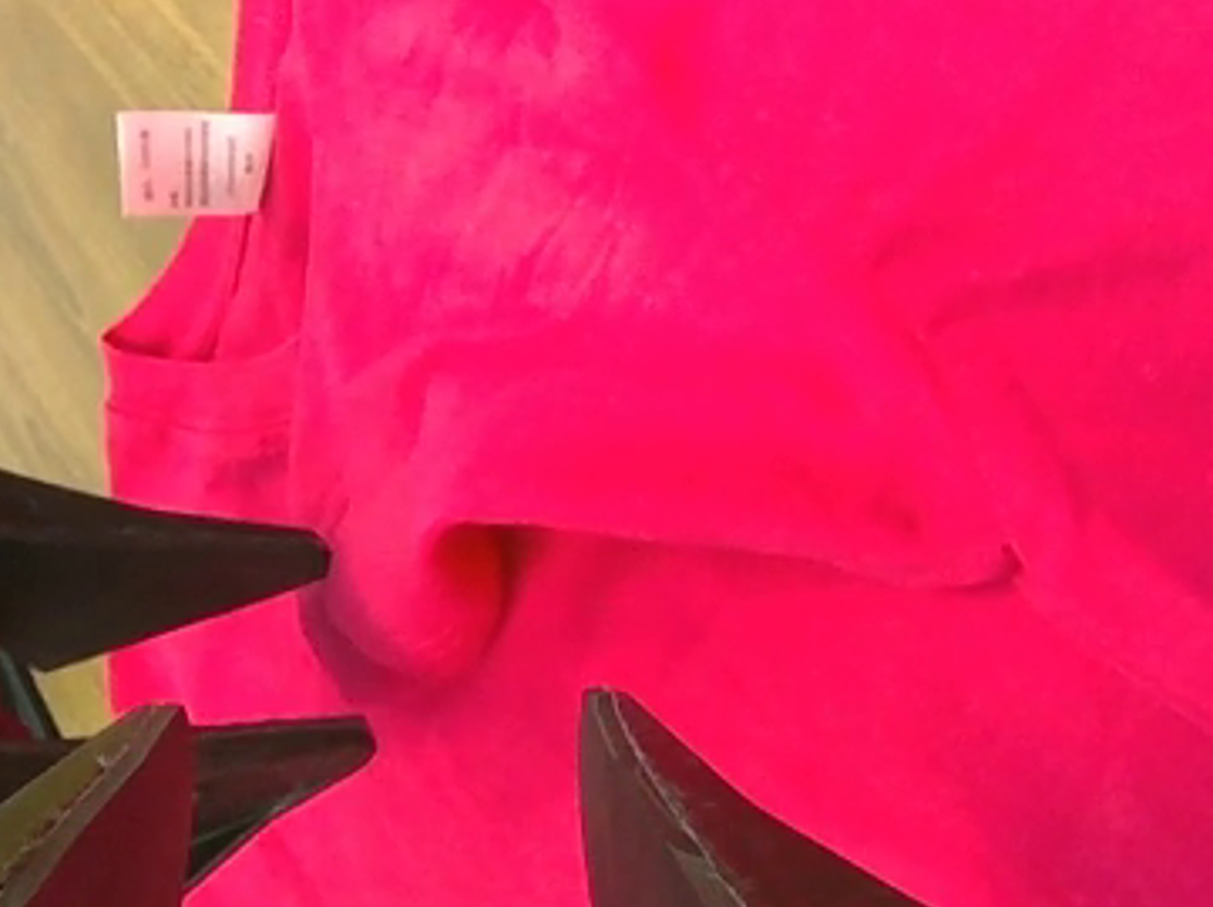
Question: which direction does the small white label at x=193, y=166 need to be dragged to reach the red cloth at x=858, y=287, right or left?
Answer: right

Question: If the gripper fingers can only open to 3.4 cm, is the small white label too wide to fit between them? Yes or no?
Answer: No

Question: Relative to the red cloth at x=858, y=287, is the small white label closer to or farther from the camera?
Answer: farther

